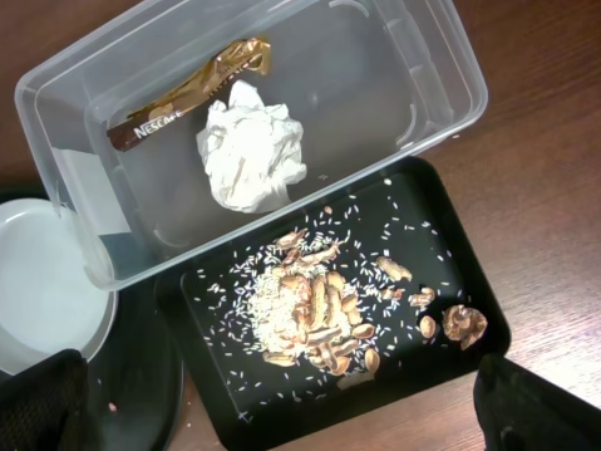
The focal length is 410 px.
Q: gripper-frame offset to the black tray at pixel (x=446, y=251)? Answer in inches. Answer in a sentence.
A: You'd move 5.9 inches to the right, 4.1 inches down and 10.1 inches forward.
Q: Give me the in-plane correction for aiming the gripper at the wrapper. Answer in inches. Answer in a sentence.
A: For the TCP to aim directly at the wrapper, the required in-plane correction is 3.6 inches to the left and 1.1 inches up.
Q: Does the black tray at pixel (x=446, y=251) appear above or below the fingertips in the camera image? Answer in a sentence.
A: In the camera image, the black tray at pixel (x=446, y=251) is above the fingertips.
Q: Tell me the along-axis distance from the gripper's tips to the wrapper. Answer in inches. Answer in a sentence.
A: Projected onto the approach axis, the distance from the fingertips to the wrapper comes to 13.0 inches.
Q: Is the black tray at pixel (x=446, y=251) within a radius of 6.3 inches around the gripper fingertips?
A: no
